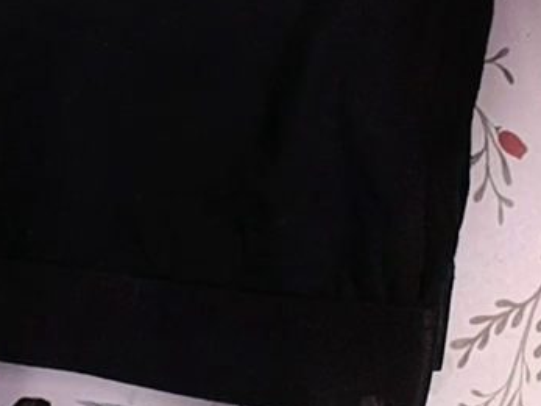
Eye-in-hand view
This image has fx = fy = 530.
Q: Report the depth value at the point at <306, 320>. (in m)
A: It's 0.143 metres away.
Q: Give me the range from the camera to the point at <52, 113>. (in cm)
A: Its depth is about 14.7 centimetres.
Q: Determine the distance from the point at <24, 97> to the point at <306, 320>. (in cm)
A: ~10.5 centimetres
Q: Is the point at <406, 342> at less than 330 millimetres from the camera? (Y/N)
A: Y.
